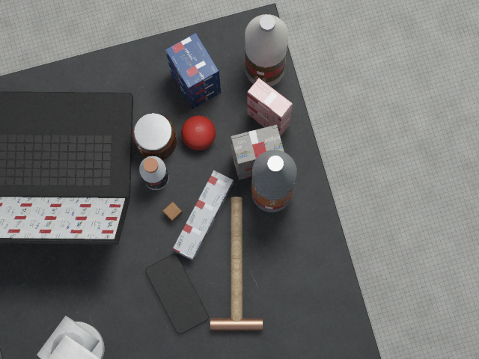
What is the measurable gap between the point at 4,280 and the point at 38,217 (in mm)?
183

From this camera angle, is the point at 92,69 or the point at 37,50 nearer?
the point at 92,69

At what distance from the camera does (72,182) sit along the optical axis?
2.339 meters

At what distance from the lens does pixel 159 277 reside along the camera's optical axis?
2304mm

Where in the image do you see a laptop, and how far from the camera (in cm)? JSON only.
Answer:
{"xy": [64, 167], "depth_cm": 234.6}

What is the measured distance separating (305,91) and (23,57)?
2.734ft

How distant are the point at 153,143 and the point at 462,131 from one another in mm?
1179

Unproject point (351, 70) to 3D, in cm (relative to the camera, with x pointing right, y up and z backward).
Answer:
(32.7, 31.8, -314.3)

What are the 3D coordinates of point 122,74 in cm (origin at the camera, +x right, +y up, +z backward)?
(-26.1, 23.4, -239.8)

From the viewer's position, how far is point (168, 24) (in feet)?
10.411

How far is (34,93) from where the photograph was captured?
2379 mm

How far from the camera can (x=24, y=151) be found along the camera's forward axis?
2354mm

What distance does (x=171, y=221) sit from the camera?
2328 mm

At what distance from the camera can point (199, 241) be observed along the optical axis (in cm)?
228.8

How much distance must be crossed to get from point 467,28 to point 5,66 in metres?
1.361

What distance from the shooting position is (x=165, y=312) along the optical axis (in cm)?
229.8

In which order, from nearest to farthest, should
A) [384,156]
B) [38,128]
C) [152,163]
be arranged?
1. [152,163]
2. [38,128]
3. [384,156]

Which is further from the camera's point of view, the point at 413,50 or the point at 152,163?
the point at 413,50
